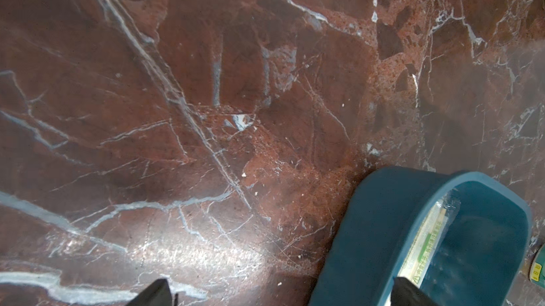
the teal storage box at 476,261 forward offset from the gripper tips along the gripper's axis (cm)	8.8
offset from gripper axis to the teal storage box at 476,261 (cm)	18.9 right; 8.7 down
